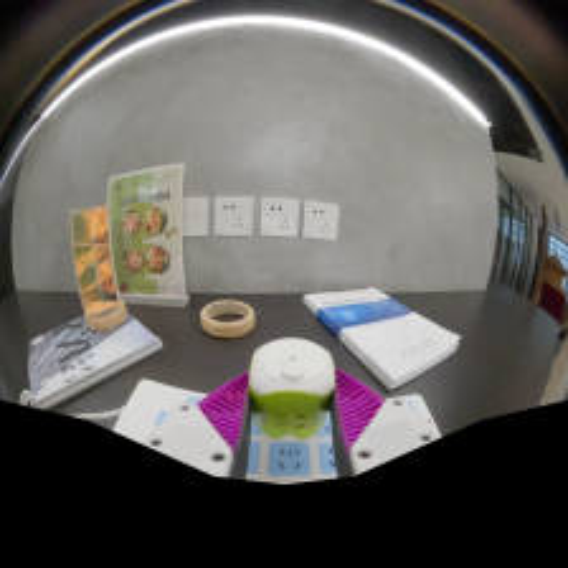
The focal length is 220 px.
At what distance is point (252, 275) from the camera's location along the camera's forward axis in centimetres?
58.5

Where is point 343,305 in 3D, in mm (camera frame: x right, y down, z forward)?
(140, 53, 513)

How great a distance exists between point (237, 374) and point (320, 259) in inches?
15.19

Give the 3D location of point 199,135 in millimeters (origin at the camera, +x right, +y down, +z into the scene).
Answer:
(-218, -377, 441)

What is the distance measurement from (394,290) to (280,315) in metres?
0.410

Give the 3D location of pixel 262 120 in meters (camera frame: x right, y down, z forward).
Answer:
(-0.056, -0.418, 0.454)

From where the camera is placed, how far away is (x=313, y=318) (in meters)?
0.511

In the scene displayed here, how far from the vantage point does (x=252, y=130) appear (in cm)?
46.0

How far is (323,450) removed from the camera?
0.171 meters

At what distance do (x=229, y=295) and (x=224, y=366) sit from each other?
278mm

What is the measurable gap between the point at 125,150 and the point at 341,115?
0.617 meters

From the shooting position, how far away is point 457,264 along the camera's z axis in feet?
2.288

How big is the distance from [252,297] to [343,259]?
0.276 meters

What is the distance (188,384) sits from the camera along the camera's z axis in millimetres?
287

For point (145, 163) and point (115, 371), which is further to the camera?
point (145, 163)

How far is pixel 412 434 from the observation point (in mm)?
61

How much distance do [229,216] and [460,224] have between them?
842 millimetres

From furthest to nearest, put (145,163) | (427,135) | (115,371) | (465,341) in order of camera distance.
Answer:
(427,135) → (145,163) → (465,341) → (115,371)

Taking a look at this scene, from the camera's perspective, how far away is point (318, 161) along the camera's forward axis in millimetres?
511

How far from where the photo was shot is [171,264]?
0.491 metres

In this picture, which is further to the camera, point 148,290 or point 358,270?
point 358,270

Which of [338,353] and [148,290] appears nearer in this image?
[338,353]

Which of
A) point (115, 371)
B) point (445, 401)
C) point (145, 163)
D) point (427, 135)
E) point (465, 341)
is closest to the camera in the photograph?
point (445, 401)
